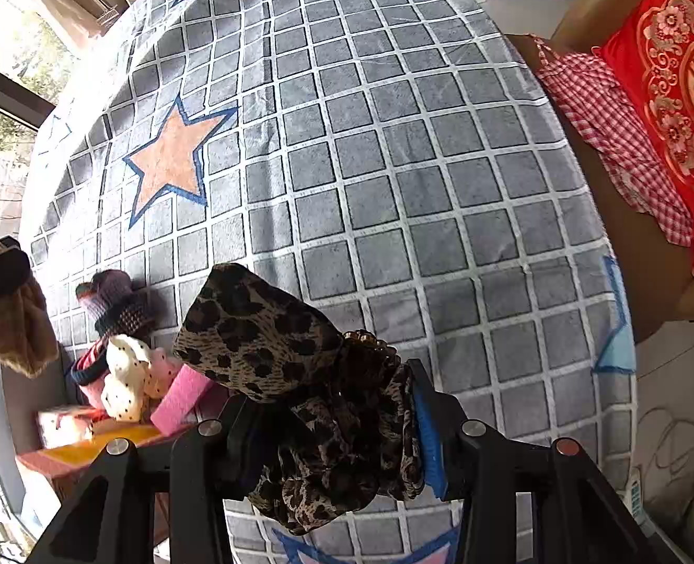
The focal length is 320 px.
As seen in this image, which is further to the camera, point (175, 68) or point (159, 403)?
point (175, 68)

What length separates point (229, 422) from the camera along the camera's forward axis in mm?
78

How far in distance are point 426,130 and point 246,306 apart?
0.207 meters

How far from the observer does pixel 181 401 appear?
194mm

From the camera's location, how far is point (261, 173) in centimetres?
24.6

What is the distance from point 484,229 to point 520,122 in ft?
0.328

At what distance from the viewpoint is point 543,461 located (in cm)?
6.1

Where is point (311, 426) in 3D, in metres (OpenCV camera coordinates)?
(-0.010, 0.040, 0.084)

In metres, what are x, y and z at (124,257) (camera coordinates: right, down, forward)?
(-0.227, -0.025, 0.271)

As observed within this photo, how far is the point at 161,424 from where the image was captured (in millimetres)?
194

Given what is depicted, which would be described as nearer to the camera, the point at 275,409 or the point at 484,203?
the point at 275,409

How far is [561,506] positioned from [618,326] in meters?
0.200

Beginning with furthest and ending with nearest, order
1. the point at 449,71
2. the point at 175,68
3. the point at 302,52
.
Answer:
the point at 175,68 > the point at 302,52 > the point at 449,71

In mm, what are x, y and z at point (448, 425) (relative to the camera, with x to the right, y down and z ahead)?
(27, 38, 77)

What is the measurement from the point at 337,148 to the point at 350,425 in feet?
0.679

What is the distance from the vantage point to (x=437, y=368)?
203 millimetres

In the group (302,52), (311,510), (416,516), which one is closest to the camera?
(311,510)

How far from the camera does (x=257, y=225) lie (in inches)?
9.43

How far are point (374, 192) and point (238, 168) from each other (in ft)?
0.392

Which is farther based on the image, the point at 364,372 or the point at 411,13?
the point at 411,13

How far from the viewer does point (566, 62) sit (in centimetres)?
30.2

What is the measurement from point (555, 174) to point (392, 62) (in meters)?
0.167

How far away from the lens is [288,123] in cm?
24.7
